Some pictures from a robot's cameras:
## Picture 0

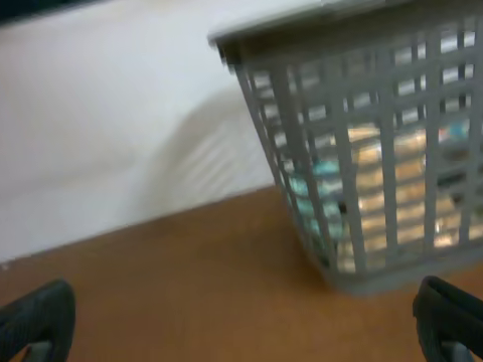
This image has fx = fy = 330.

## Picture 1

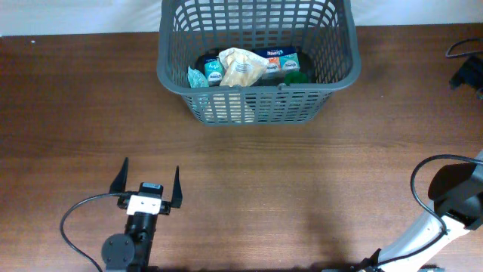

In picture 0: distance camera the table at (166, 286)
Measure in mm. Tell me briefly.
Roughly 446 mm.
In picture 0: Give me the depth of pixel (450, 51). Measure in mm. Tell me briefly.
About 215 mm from the camera.
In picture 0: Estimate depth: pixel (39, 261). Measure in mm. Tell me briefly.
Approximately 623 mm.
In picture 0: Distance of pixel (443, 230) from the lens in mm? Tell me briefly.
About 300 mm.
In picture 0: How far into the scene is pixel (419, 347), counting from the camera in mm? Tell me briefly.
It's roughly 81 mm from the lens.
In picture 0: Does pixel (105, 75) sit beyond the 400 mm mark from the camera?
yep
